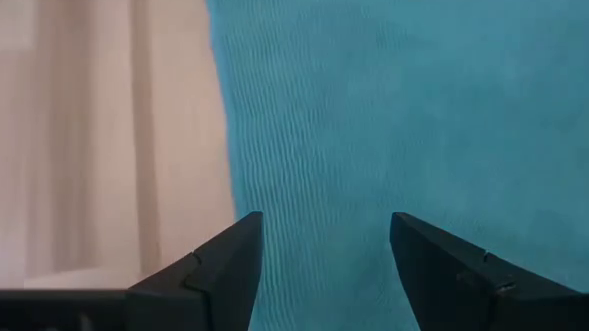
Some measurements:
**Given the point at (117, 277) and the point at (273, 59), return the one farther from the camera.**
point at (273, 59)

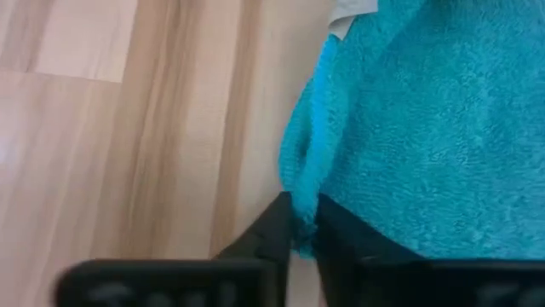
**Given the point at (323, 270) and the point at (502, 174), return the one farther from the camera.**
point at (502, 174)

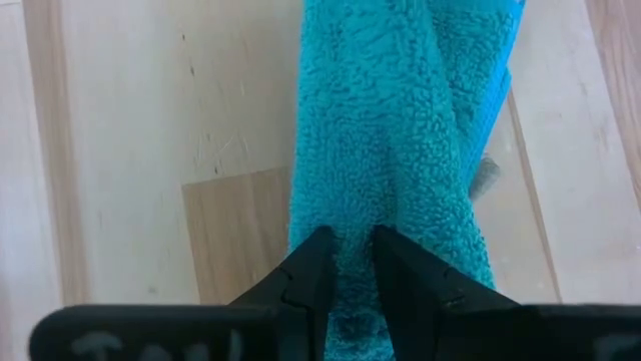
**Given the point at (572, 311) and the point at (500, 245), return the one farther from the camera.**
point at (500, 245)

